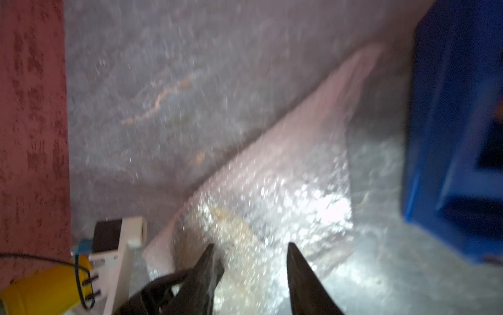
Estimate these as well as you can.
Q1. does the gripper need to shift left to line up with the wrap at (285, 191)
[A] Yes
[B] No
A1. B

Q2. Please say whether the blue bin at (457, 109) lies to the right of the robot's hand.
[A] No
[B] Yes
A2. B

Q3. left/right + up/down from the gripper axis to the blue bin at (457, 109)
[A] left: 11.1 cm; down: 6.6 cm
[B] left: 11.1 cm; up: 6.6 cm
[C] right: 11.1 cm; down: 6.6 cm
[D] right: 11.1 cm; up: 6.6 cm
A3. D

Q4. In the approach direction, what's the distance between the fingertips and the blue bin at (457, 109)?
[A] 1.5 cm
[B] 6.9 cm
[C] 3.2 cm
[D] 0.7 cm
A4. C

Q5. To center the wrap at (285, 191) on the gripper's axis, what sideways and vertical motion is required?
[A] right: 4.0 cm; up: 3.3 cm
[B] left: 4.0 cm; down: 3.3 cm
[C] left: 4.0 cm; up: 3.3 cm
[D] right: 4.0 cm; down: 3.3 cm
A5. D

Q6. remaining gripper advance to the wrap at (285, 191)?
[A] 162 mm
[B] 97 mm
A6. B

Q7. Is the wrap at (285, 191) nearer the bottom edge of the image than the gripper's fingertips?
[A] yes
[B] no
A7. B

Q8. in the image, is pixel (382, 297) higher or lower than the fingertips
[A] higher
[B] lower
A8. B

